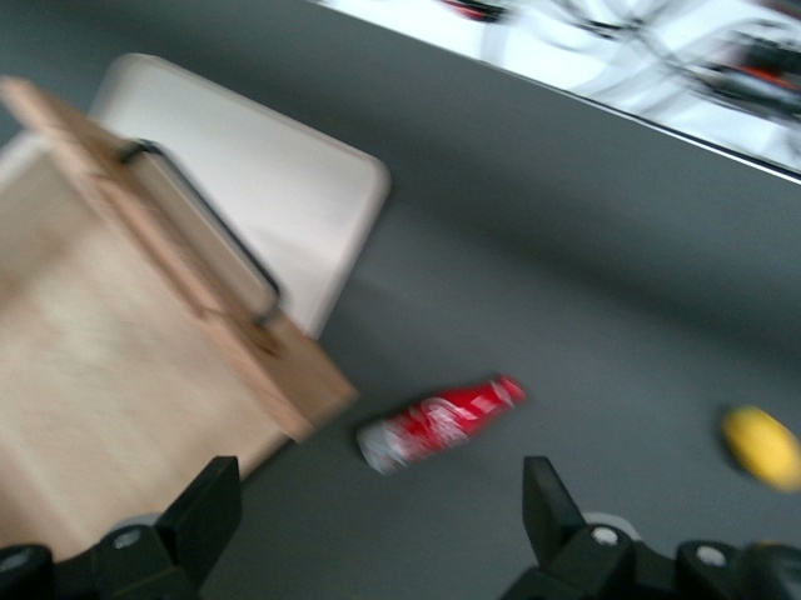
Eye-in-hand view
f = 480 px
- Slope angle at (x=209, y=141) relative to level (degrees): 0°
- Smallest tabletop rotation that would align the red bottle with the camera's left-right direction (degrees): 28°
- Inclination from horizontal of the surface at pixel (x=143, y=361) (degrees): 6°
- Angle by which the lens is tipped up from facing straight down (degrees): 5°
